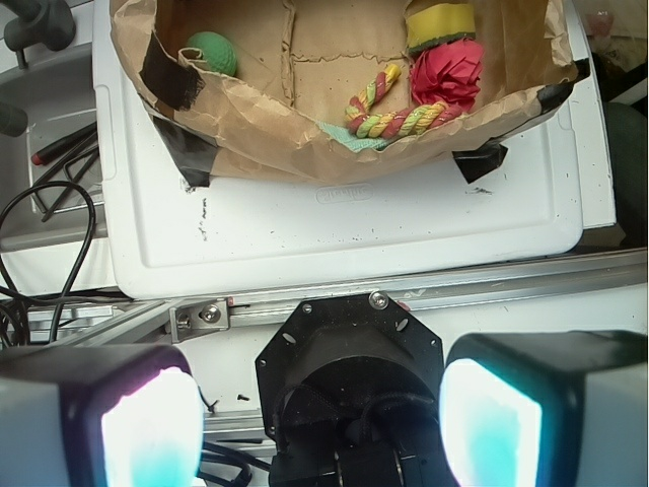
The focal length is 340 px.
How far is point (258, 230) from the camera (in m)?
0.299
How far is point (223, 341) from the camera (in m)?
0.311
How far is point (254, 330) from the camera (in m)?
0.310
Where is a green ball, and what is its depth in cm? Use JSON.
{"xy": [217, 50], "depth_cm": 25.4}
